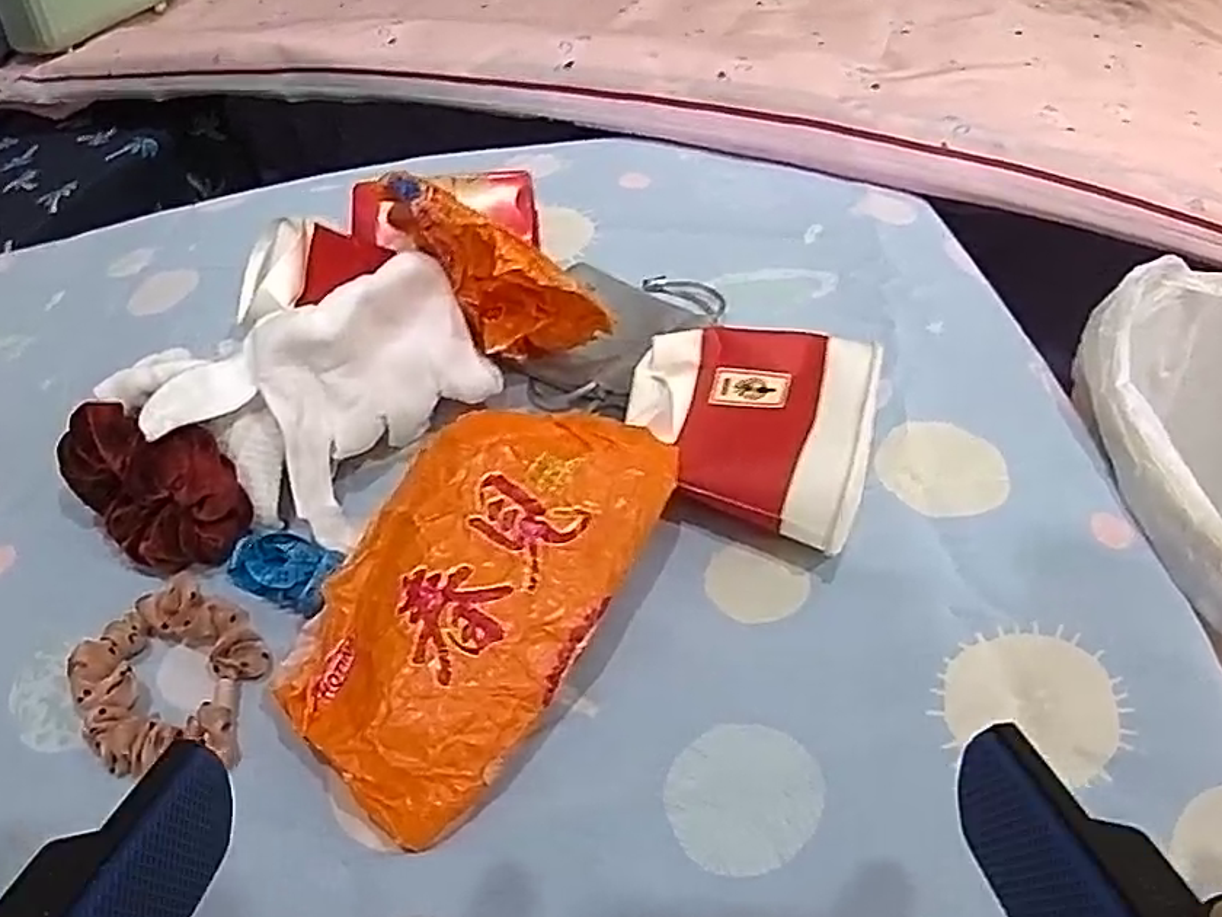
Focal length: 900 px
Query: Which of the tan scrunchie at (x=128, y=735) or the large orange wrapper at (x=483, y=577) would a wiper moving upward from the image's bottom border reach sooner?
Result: the tan scrunchie
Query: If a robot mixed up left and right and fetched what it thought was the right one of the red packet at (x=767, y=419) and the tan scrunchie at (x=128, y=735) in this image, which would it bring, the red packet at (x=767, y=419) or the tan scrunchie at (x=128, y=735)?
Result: the tan scrunchie
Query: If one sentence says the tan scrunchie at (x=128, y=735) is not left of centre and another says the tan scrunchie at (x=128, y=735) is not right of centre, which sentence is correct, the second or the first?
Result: the second
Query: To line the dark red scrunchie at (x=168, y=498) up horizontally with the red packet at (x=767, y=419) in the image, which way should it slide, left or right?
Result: right
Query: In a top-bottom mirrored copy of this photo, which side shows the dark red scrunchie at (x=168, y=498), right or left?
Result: left
